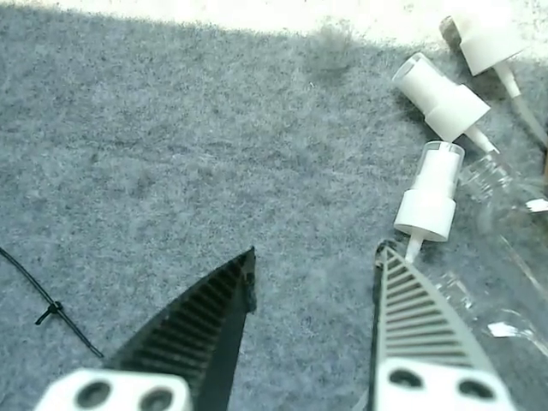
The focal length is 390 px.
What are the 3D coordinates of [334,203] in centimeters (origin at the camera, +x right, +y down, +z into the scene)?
(2.9, -0.1, 18.6)

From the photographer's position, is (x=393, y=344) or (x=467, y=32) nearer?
(x=393, y=344)

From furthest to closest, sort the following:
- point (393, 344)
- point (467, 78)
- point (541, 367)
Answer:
point (467, 78) → point (541, 367) → point (393, 344)

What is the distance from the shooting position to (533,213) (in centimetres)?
17.4

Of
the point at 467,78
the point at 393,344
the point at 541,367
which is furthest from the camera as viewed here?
the point at 467,78

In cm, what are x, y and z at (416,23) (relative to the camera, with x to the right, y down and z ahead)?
(7.2, -9.1, 19.4)

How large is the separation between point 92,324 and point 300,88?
15.6cm

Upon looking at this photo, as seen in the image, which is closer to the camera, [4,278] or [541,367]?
[541,367]

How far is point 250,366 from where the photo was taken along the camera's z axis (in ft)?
0.59

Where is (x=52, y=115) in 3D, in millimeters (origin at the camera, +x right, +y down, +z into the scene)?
(-120, -49, 211)

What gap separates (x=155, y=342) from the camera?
91 millimetres

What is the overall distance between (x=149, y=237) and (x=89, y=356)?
2.51 inches

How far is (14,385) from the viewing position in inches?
7.53

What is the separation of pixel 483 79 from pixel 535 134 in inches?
1.39

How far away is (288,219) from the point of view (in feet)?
0.61

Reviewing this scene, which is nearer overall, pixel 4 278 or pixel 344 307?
pixel 344 307

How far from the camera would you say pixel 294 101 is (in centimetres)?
19.6

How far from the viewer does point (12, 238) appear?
203 mm

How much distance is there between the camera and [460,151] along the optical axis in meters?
0.17

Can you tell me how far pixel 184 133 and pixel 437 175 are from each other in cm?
12.4

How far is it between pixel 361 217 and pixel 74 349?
0.15 metres

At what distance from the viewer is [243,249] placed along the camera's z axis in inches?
7.39

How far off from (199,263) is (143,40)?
12.5cm
